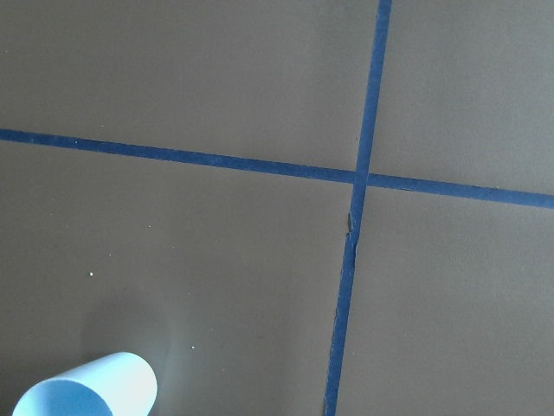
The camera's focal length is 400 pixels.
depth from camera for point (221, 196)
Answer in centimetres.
~33.5 cm
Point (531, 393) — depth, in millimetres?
~307 mm
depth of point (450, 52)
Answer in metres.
~0.319 m
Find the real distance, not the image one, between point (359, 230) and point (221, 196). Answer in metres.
~0.117 m
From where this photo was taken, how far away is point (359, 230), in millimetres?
~323 mm
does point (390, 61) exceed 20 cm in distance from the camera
yes
